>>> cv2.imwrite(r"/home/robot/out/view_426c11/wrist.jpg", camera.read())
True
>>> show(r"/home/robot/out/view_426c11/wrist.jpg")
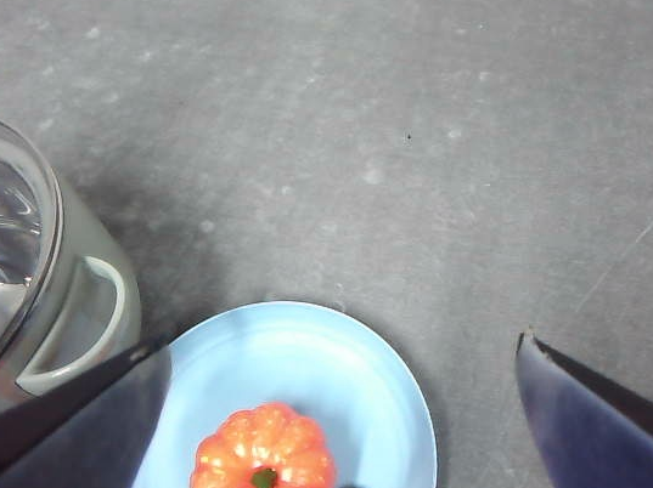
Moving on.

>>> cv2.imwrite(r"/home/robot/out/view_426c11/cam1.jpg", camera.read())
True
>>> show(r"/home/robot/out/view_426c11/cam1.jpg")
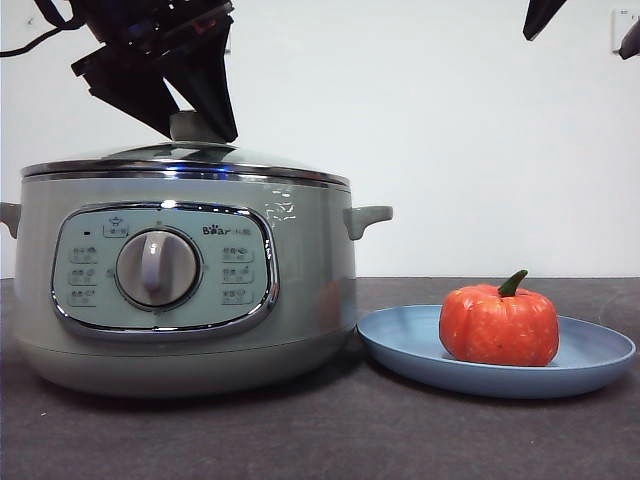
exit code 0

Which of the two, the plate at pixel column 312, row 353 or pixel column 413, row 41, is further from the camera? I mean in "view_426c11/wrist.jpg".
It's pixel column 413, row 41.

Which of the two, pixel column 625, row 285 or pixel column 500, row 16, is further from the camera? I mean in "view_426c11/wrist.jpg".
I think pixel column 500, row 16.

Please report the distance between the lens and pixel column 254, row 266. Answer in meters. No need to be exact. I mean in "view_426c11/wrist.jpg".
I'd say 0.43 metres.

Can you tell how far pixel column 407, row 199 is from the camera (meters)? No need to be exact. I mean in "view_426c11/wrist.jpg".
Maybe 0.45 metres.

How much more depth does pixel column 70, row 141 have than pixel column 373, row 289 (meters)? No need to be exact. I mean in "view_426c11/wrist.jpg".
About 0.11 metres.

